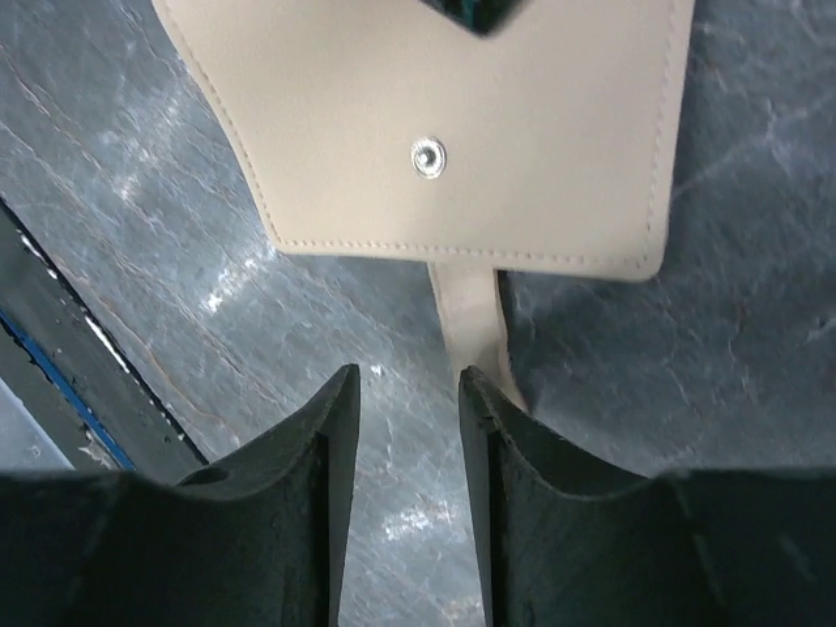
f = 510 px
Projected onto the approach axis, the distance from the fingertips to the small metal snap comes to 2.1cm.
